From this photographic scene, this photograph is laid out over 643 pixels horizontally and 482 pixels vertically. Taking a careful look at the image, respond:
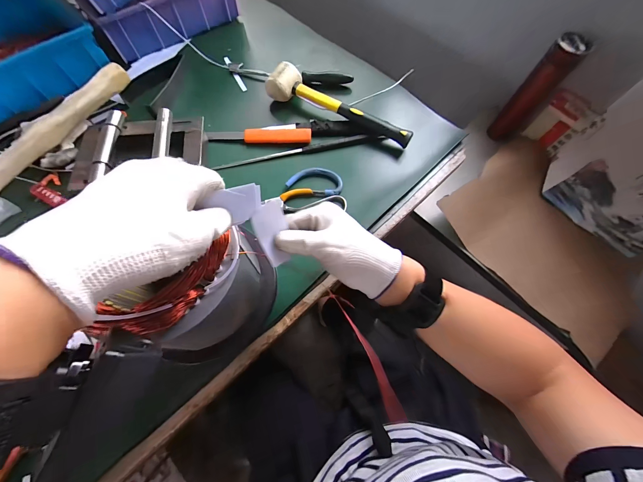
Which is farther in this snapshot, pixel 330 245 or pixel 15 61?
pixel 15 61

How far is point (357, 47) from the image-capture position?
0.999 m

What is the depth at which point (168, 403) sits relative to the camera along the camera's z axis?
34.4 centimetres

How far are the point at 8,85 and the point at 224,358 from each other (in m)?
0.623

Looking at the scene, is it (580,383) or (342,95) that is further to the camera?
(342,95)

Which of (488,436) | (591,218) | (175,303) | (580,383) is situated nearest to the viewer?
(175,303)

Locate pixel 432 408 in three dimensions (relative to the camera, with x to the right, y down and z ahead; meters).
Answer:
(0.181, 0.272, 0.442)

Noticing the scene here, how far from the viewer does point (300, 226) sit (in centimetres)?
26.3

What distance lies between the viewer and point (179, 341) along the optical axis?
0.958 ft

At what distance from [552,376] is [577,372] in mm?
29

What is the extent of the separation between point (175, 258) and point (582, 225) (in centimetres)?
89.5

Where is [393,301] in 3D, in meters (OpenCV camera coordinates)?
(0.070, 0.058, 0.264)

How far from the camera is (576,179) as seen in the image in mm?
628

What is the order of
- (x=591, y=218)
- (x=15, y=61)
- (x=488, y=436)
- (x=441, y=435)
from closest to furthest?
(x=441, y=435)
(x=15, y=61)
(x=488, y=436)
(x=591, y=218)

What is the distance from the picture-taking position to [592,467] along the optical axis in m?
0.179

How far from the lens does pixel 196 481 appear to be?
810mm

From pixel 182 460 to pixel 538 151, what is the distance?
1.323 metres

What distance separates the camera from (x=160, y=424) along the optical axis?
0.339m

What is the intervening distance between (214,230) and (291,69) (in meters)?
0.447

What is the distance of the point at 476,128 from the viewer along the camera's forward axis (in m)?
0.743

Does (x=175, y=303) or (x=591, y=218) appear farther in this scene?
(x=591, y=218)

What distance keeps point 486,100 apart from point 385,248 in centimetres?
68.0

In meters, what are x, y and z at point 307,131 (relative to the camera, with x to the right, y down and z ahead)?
(-0.026, -0.200, 0.497)
